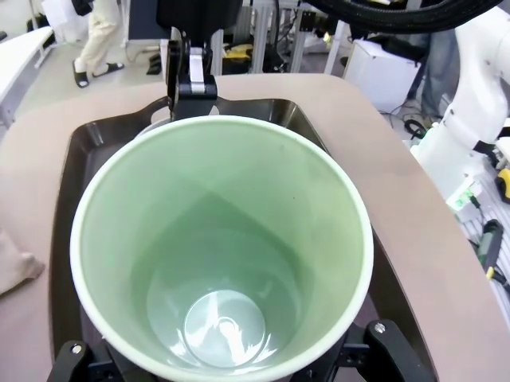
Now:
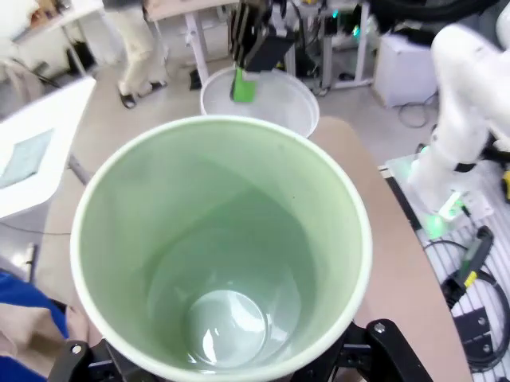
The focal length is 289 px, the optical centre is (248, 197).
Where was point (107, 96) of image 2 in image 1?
[60, 74]
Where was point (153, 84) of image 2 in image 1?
[110, 65]
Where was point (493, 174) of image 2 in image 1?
[488, 172]
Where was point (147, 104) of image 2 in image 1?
[102, 84]
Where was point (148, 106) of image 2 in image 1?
[103, 86]
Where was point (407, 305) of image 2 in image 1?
[458, 299]
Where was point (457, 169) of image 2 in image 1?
[475, 147]
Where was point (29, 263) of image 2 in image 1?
out of view
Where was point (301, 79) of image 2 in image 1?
[268, 73]
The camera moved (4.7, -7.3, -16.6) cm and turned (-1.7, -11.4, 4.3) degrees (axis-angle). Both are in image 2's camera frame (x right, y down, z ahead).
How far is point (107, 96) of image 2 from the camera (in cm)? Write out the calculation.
Match in image 1: (60, 74)
Lens distortion: too large to triangulate
Depth ≈ 245.4 cm
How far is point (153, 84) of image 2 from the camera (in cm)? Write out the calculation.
Match in image 1: (110, 65)
Lens distortion: too large to triangulate
Depth ≈ 237.0 cm
